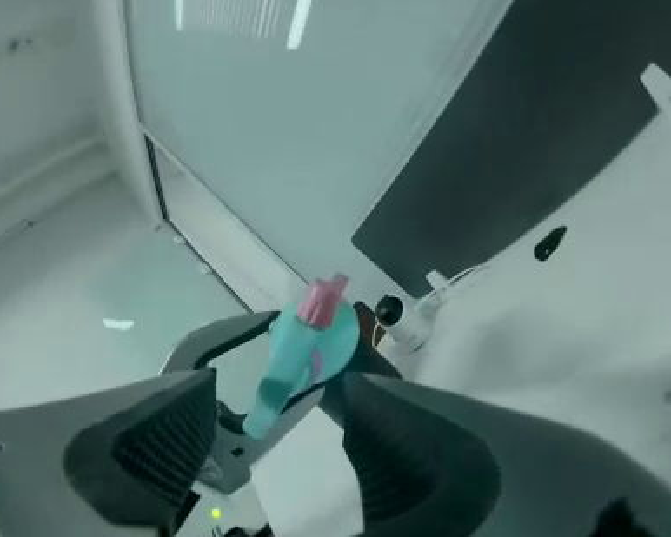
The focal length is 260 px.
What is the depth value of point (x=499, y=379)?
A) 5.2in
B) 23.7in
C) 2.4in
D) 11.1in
D)
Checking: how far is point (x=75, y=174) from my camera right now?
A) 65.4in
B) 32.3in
A)
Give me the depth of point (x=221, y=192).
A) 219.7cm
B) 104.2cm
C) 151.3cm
B)
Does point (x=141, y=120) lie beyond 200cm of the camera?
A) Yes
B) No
B)
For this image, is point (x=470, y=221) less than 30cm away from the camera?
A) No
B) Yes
A)
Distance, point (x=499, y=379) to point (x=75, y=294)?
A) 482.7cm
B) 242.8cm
B)
